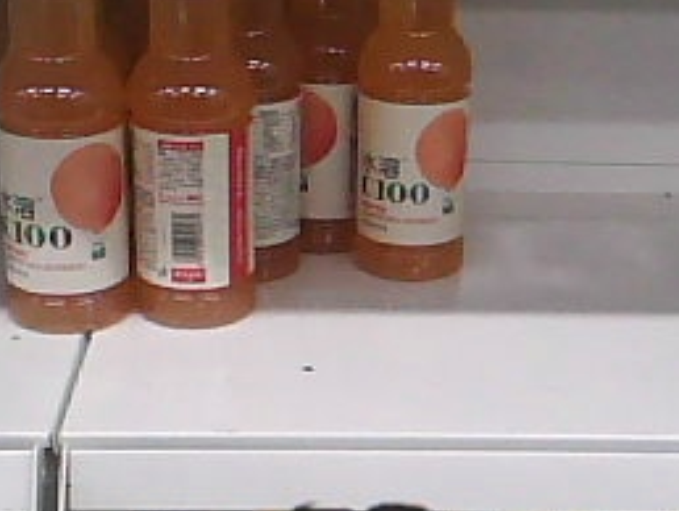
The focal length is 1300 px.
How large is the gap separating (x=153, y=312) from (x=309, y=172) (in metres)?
0.135

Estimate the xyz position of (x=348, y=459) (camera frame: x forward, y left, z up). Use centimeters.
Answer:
(57.7, -0.4, -9.1)

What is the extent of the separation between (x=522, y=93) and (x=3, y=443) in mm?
457

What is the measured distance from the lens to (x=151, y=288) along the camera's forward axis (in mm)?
678

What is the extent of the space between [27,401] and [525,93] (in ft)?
1.407

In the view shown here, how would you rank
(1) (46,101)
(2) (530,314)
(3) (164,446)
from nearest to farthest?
(3) (164,446), (1) (46,101), (2) (530,314)

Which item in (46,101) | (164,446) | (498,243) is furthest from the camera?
(498,243)

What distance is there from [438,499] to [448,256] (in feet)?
0.663

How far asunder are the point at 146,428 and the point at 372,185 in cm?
21.8

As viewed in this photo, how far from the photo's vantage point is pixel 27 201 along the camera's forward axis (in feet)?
2.119

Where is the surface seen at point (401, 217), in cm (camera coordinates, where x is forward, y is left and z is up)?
(73.5, -3.5, 2.1)

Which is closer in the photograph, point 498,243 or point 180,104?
point 180,104

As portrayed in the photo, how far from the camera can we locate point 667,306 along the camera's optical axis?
0.724m

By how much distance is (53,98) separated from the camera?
63.0 centimetres

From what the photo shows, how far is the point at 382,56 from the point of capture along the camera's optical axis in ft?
2.343

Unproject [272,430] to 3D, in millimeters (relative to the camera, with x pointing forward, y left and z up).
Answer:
(588, 30, -80)

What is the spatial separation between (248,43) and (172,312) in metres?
0.145

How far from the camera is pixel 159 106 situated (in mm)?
641

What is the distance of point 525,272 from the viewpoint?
0.765m

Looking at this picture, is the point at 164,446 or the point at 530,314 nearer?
the point at 164,446

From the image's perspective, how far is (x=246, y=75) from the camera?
0.655 m

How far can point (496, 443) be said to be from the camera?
58.3 centimetres
